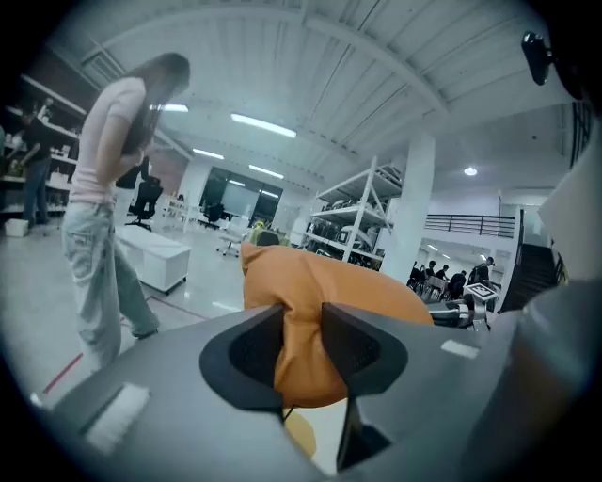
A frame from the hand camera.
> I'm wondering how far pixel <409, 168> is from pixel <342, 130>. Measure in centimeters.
roughly 144.0 centimeters
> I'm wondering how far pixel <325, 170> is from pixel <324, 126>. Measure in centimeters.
roughly 181.1 centimeters
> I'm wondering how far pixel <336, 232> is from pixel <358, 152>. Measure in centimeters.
roughly 193.0 centimeters
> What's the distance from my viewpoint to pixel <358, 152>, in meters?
It's 2.569 meters away.
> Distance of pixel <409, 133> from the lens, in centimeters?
Roughly 138.0 centimeters from the viewpoint.
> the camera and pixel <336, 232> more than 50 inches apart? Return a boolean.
true
